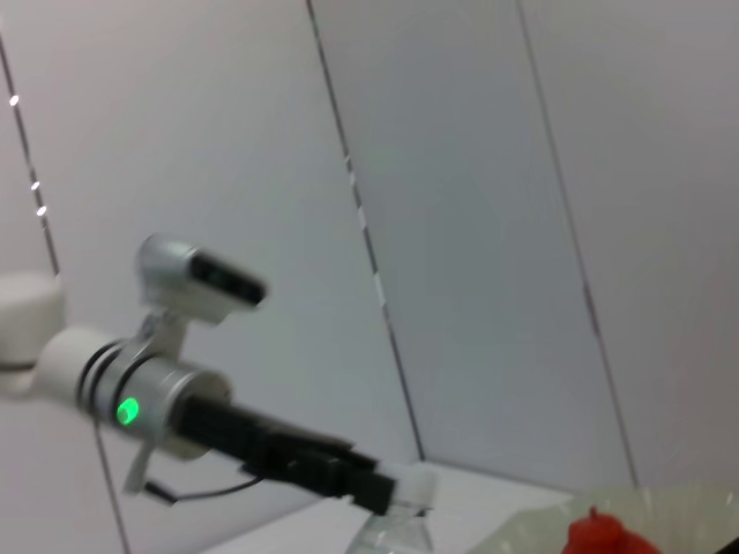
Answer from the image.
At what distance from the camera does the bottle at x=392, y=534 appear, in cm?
I'd estimate 40.6 cm.

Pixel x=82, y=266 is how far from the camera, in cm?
Somewhere near 86.8 cm.

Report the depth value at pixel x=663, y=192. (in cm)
56.2 cm, roughly.

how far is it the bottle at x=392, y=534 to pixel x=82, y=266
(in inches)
Just about 24.2 in.

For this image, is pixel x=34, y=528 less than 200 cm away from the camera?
yes

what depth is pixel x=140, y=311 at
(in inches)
Around 35.0 in.

